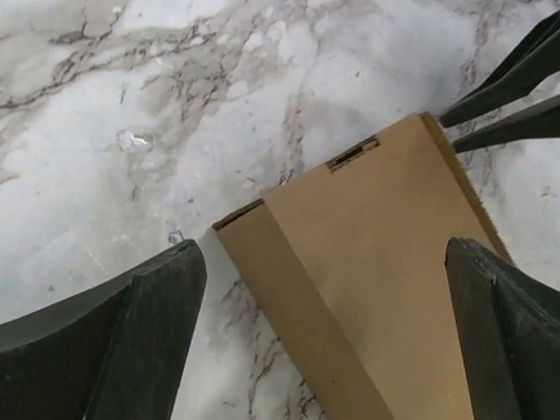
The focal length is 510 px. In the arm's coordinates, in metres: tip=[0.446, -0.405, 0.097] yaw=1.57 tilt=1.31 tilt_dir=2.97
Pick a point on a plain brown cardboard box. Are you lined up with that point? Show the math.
Plain brown cardboard box: pixel (337, 254)
Where the gripper would land if lowered vertically: (228, 291)
Gap right in the image ≈ 0.021 m
Gap up in the image ≈ 0.007 m
Image right, in the arm's axes = (cos(yaw), sin(yaw)) = (cos(1.57), sin(1.57)) = (0.001, 1.000)
Image up, in the arm's axes = (-sin(yaw), cos(yaw)) = (-1.000, 0.001)
Move = gap right × image right + gap up × image up = 0.021 × (0.001, 1.000) + 0.007 × (-1.000, 0.001) = (-0.007, 0.021) m
New position = tip + move = (0.446, -0.405) + (-0.007, 0.021) = (0.439, -0.384) m
Distance to move = √((-0.007)² + 0.021²) = 0.022 m
Lined up (within 0.02 m)? 0.022 ≥ 0.02, so no
